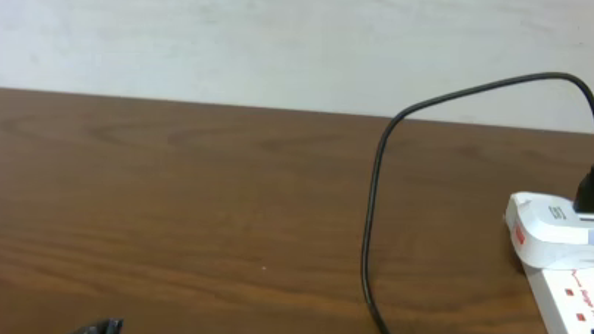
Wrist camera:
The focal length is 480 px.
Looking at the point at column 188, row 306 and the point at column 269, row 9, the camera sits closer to the point at column 188, row 306.
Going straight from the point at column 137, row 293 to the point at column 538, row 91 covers 19.7 inches.
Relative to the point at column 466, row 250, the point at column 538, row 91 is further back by 7.6 inches.
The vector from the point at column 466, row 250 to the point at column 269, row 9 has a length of 14.3 inches.
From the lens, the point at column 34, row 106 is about 24.9 inches away.
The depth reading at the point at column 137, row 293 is 13.4 inches.
